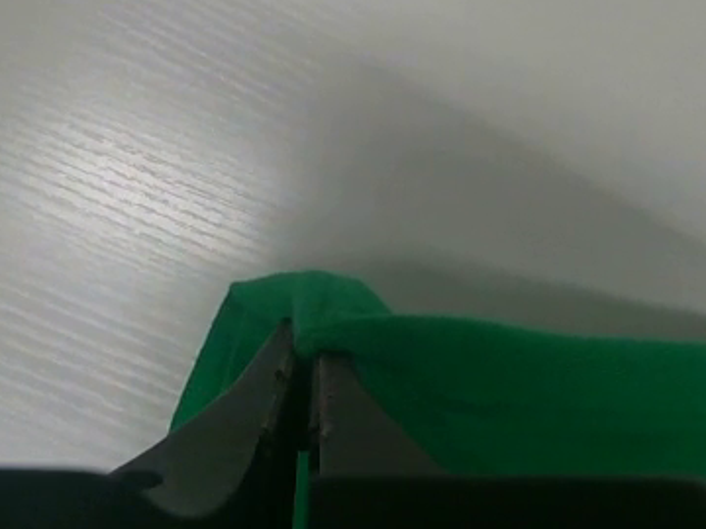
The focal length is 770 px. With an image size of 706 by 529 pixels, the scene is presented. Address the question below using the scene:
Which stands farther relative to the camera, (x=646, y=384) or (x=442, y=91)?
(x=442, y=91)

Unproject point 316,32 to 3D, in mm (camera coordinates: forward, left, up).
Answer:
(209, 10, 64)

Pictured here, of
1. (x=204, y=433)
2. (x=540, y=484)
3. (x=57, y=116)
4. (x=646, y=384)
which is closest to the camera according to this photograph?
(x=540, y=484)

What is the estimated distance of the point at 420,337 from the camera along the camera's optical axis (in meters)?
0.173

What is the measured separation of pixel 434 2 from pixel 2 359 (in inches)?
6.10

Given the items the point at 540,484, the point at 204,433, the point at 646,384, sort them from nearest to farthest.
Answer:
the point at 540,484 < the point at 204,433 < the point at 646,384

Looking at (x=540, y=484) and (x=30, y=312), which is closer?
(x=540, y=484)

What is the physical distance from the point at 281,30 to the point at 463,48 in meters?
0.050

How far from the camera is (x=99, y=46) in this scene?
206mm

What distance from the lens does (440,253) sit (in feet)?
0.709

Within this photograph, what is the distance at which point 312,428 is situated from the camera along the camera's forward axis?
9.4cm

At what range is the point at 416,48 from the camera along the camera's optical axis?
0.211 metres

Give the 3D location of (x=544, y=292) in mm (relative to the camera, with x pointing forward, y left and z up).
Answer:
(219, -54, -8)

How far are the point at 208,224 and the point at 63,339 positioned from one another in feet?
0.169

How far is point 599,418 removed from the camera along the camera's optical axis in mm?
186

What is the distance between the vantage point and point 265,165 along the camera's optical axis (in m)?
0.212

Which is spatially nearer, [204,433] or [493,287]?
[204,433]

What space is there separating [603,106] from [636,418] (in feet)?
0.283

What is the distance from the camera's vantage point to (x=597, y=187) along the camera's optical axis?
21.7cm

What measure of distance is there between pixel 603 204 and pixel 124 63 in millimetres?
138

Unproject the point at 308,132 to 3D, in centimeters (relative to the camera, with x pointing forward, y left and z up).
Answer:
(21.2, 1.2, 3.6)

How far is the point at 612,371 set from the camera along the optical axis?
0.183m

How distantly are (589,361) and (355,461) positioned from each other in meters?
0.115
